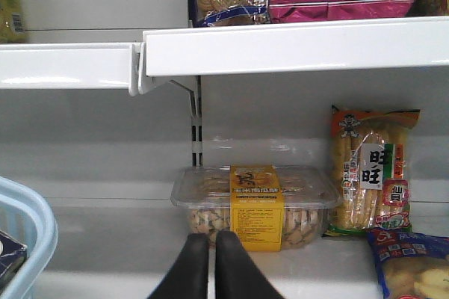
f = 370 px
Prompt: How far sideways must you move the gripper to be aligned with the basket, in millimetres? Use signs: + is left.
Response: 178

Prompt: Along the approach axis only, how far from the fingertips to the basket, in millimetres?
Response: 190

